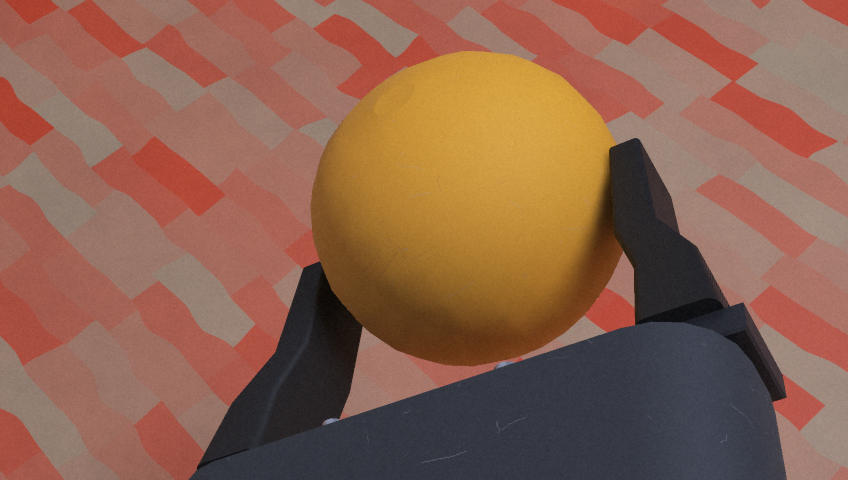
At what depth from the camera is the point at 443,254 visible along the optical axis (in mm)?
223

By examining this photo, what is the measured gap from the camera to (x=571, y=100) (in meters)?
0.238

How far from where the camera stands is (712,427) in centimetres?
16.5

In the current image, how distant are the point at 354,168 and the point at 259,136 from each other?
327mm

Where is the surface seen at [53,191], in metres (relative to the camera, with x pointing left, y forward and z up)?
(0.168, 0.542, 0.022)

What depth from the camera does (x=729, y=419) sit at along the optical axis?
16.8cm

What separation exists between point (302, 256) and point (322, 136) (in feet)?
0.227

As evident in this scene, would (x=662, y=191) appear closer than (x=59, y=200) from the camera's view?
Yes

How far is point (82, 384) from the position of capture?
0.476 m

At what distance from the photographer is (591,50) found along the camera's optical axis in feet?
1.866

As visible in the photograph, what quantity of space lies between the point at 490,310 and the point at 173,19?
425mm

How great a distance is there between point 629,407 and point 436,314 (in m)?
0.067

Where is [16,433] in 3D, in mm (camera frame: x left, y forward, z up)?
(159, 465, -75)

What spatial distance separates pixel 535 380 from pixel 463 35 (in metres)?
0.417

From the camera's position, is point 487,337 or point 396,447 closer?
point 396,447

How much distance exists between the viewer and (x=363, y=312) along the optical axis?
0.241 meters

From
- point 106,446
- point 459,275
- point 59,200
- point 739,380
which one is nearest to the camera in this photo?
point 739,380

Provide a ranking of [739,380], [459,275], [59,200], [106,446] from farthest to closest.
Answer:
[59,200] > [106,446] > [459,275] > [739,380]

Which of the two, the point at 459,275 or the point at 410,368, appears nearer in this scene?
the point at 459,275

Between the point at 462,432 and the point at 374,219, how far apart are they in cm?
5.7

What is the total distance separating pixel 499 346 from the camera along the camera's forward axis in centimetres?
23.7

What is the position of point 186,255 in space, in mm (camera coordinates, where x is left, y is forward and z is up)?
(102, 512, -7)

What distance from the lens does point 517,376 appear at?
186 millimetres
